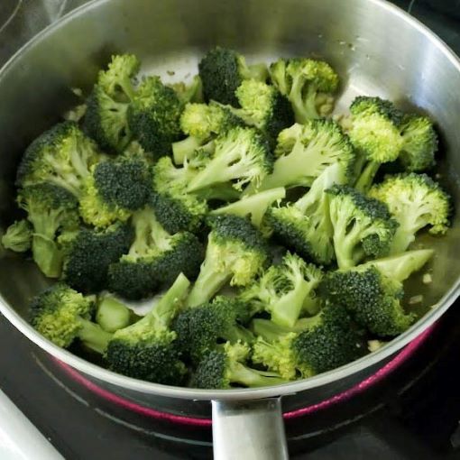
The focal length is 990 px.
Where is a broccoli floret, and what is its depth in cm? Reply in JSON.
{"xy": [151, 342], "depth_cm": 53.9}
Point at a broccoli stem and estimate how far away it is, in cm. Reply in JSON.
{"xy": [253, 205], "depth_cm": 59.5}
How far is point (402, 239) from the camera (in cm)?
59.3
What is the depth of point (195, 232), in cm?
60.2
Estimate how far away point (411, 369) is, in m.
0.556
